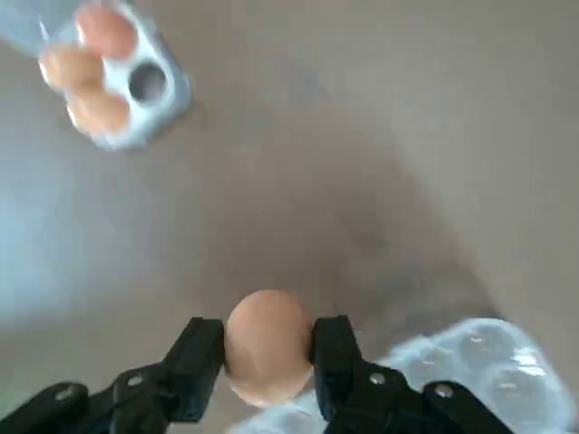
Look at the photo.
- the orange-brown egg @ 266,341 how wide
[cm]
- Roughly 3.1 cm.
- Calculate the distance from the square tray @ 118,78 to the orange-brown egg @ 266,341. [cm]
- Somewhere around 29.8 cm.
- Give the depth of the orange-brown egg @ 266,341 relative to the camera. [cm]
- About 12.6 cm from the camera.
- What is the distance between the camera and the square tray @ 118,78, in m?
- The square tray @ 118,78 sits about 0.317 m away.
